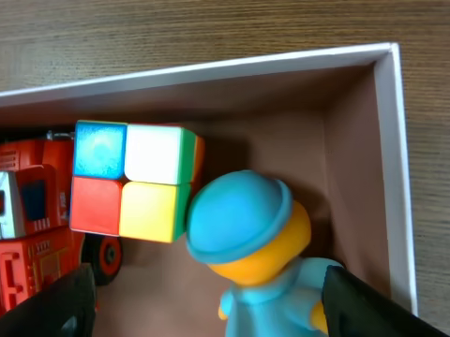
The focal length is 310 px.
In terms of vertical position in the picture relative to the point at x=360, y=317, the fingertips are further up.
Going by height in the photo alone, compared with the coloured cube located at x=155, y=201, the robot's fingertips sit lower.
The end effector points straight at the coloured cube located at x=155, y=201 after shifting 2.4cm left and 0.5cm up.
